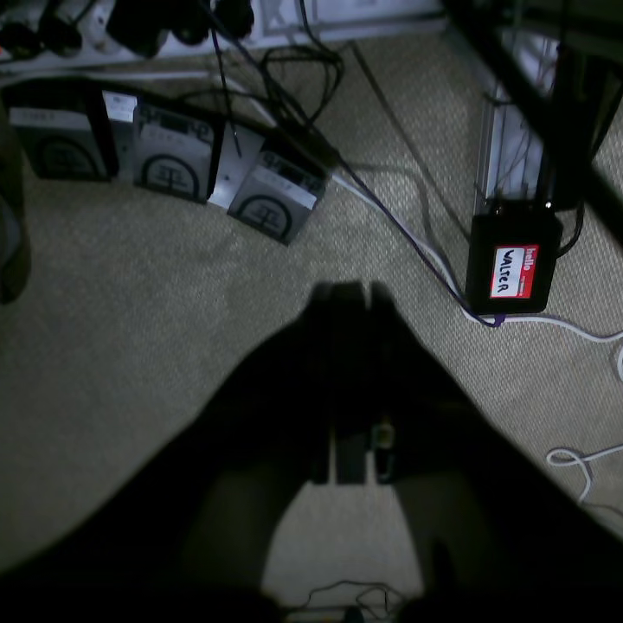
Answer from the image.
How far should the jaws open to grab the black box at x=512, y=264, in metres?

0.106 metres wide.

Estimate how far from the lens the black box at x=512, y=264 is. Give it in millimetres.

591 millimetres, roughly.

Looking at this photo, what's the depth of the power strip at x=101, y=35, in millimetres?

I'd say 436 millimetres.

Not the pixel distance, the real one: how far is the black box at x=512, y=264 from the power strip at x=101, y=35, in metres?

0.505 metres or so.

